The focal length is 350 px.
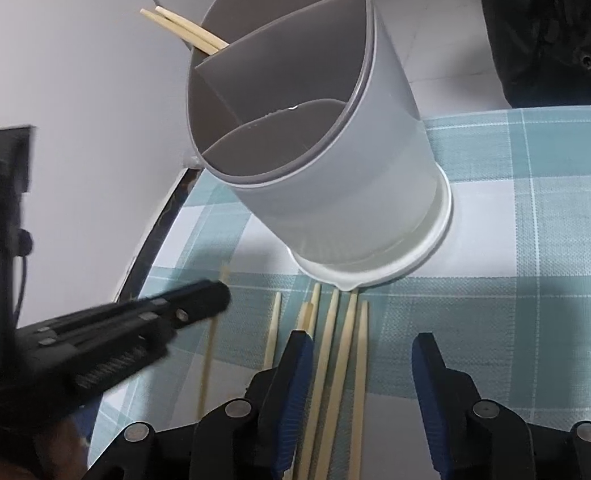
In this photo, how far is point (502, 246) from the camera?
17.6 cm

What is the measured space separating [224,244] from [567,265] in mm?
264

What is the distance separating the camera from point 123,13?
977 mm

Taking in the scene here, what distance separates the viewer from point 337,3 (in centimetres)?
13.1

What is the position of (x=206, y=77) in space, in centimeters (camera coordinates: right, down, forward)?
(-5.5, -9.3, 18.3)

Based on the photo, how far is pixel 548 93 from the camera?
0.30 metres

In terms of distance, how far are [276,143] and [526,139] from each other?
184 millimetres

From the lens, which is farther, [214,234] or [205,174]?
[205,174]

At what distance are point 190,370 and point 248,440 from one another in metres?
0.20

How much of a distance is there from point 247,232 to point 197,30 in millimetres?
173

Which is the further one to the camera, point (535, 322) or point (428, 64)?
point (428, 64)

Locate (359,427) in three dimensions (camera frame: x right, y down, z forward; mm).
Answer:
(30, 97, 162)

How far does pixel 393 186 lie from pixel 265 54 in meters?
0.10

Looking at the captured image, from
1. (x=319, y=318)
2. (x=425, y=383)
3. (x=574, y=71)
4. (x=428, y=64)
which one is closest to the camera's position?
(x=425, y=383)

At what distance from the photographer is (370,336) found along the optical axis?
18.9 cm

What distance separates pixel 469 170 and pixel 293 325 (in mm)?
161

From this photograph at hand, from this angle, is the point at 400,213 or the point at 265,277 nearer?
the point at 400,213

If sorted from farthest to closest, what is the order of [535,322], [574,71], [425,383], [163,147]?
1. [163,147]
2. [574,71]
3. [535,322]
4. [425,383]

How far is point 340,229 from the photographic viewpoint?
6.60 inches

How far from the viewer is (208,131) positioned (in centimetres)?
18.0

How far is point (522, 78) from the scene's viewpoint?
0.33 m

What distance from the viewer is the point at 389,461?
14.3 centimetres

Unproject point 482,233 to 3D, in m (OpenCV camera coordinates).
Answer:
(0.111, -0.004, 0.187)
